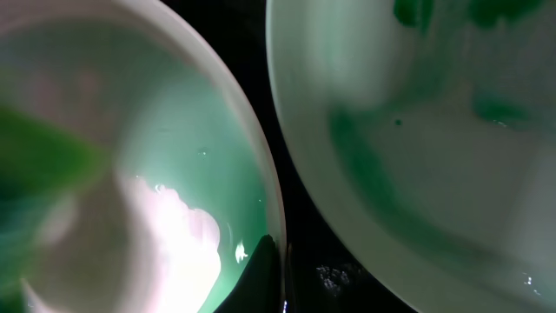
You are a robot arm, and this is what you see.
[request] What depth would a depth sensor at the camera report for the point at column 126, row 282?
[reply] 12 centimetres.
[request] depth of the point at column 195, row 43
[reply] 10 centimetres.
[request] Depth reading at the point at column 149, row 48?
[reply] 10 centimetres.
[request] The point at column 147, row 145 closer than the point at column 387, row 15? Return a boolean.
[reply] False
